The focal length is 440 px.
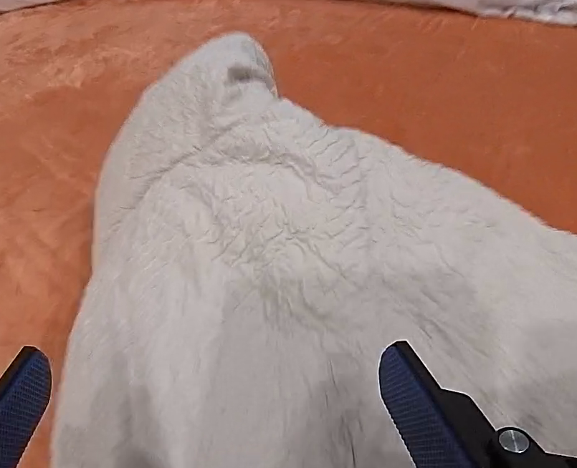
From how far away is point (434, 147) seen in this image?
1.421 ft

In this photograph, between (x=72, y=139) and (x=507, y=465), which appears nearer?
(x=507, y=465)

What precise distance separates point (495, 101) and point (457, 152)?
0.169 meters

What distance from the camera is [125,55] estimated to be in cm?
52.3

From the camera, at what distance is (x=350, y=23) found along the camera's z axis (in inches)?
25.19

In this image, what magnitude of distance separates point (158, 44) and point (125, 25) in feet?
0.335

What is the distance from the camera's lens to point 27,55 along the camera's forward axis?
528mm

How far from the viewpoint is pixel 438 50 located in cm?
61.6

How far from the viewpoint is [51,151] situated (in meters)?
0.385

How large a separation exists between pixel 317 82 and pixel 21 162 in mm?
337

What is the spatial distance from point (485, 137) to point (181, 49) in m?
0.394

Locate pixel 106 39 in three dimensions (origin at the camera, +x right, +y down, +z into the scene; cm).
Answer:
(-25.3, -28.2, 55.7)

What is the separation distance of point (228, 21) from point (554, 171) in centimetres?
49.3

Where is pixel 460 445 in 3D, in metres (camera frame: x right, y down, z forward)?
(0.035, 0.040, 0.075)

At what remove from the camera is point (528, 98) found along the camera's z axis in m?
0.554

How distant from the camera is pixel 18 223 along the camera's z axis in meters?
0.322

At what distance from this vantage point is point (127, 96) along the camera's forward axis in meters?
0.454

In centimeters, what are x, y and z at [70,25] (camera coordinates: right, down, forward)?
(-34.0, -34.2, 59.9)

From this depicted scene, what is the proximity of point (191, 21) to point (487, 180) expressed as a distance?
475 mm

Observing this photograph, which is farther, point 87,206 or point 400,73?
point 400,73

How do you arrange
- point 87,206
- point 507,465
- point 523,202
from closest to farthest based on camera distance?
point 507,465 < point 87,206 < point 523,202

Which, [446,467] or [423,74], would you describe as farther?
[423,74]

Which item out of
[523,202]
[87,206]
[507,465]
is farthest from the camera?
[523,202]
